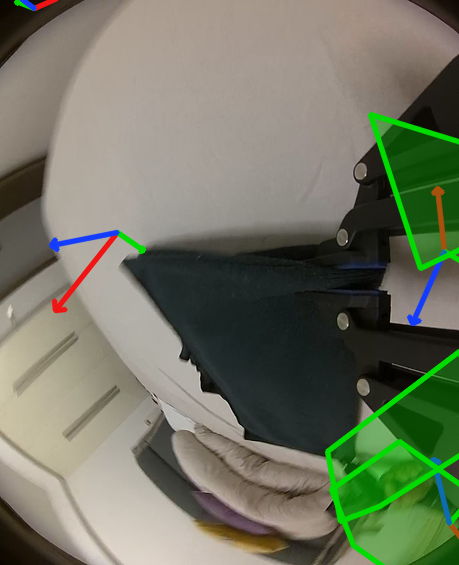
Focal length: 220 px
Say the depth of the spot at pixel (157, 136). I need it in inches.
5.7 inches, roughly.

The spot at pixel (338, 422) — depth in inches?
Approximately 8.3 inches.

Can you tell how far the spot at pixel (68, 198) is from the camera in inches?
Estimated at 13.6 inches.

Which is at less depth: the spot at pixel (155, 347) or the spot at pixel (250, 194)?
That would be the spot at pixel (250, 194).

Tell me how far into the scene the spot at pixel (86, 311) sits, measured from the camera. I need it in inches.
Approximately 66.8 inches.

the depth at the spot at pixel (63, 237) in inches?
The camera is 22.2 inches from the spot at pixel (63, 237).

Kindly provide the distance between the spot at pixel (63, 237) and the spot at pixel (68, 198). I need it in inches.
Around 12.9 inches, point to point.

